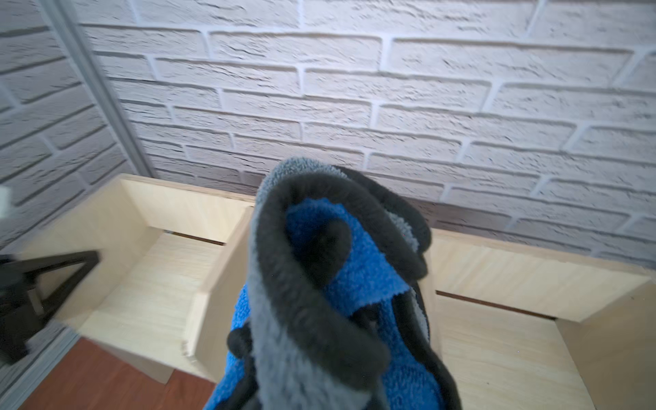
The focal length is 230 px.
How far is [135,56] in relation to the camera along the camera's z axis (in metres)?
0.465

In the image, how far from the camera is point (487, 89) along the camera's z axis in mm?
361

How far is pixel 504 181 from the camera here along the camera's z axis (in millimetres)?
438

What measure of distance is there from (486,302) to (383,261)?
32.8 centimetres

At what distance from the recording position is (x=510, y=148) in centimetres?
40.2

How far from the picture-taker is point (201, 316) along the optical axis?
19.1 centimetres

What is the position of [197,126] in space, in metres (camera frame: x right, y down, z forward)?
(-0.282, -0.165, 0.533)

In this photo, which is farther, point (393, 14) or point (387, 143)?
point (387, 143)

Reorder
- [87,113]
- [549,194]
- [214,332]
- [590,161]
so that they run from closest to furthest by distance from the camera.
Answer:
[214,332]
[590,161]
[549,194]
[87,113]

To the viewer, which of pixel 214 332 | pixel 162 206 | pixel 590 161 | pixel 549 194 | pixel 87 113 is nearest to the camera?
pixel 214 332

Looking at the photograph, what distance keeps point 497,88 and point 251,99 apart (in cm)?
42.4

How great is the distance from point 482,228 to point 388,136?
297 millimetres

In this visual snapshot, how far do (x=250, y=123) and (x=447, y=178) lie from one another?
0.419 meters

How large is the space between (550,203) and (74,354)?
100.3 cm

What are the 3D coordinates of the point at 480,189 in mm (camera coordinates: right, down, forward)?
(323, -24, 459)

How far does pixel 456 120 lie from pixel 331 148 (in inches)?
8.99

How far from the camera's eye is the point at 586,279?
8.66 inches

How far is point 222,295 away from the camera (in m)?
0.215

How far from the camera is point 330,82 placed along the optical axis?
1.319 feet

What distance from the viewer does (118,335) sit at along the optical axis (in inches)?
11.03

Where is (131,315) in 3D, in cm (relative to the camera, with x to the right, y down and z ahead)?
(-24.2, 13.6, 29.6)

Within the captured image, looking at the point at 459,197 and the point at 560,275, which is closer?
the point at 560,275

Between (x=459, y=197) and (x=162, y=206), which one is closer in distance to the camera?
(x=162, y=206)
